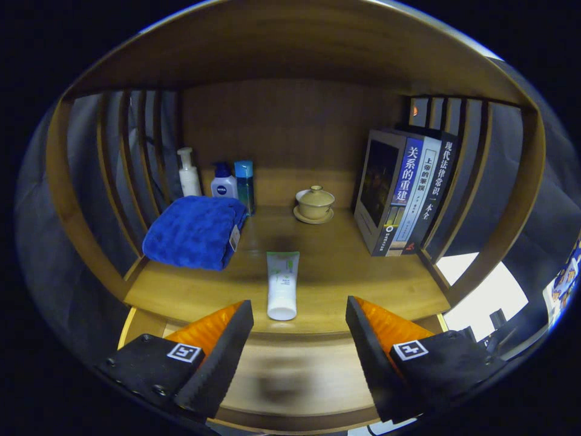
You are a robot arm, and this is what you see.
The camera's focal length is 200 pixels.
(1) Tell me the distance from the camera to the point at (204, 286).
Solution: 11.1 in
(2) Along the viewing direction, how far away is the point at (267, 112)?
Solution: 15.6 in
(3) Can you tell how far the point at (237, 312) is from the camera?
Solution: 4.6 in
(4) Judge whether the point at (243, 184) lies more than 10 in away from the camera. Yes or no?
Solution: yes
(5) So how far away from us is the point at (288, 363) in this picture?
Solution: 10.4 in
(6) In this picture, how far from the camera is the point at (301, 277)?
Solution: 12.2 in
